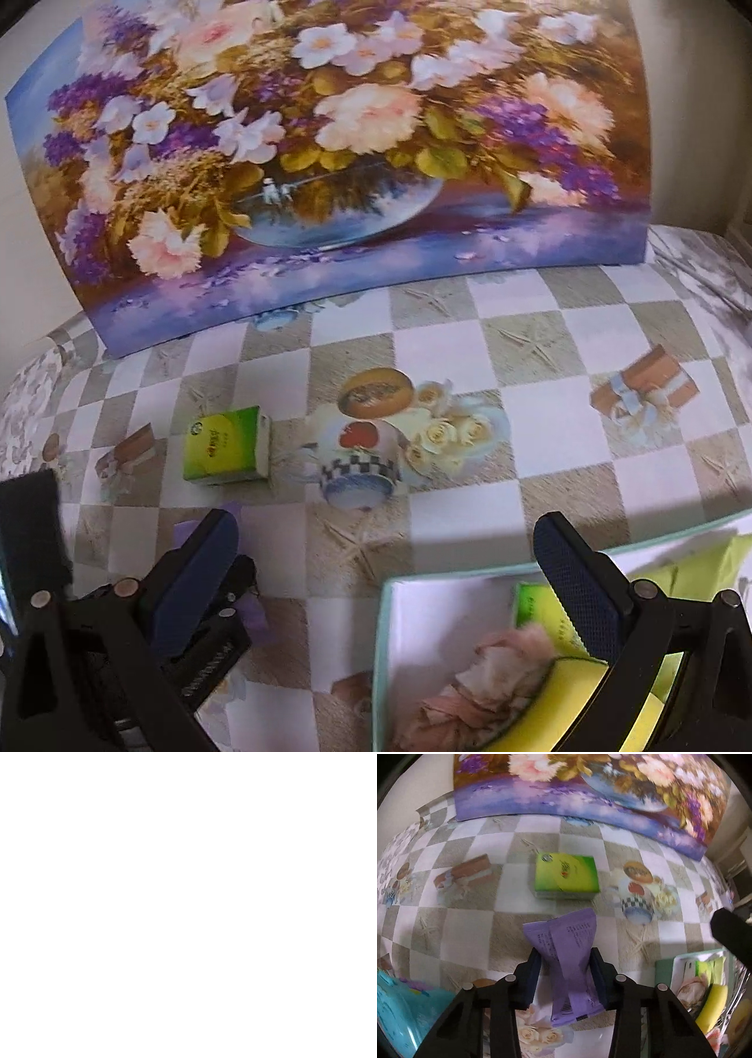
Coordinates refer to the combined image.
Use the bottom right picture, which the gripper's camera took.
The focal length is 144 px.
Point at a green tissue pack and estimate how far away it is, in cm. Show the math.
Position in the image: (567, 877)
Opposite edges: (535, 875), (597, 876)
Apparent size = √((597 - 535)² + (876 - 875)²) = 62 px
Actual size ≈ 6.3 cm
Depth = focal length · actual size / apparent size = 144 · 6.3 / 62 = 14.6 cm
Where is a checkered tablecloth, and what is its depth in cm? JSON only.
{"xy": [471, 931], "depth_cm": 13.0}
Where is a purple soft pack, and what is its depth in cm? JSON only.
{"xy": [564, 955], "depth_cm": 10.4}
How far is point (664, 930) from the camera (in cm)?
16.1
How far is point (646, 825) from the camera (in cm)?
20.4
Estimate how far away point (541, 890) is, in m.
0.13
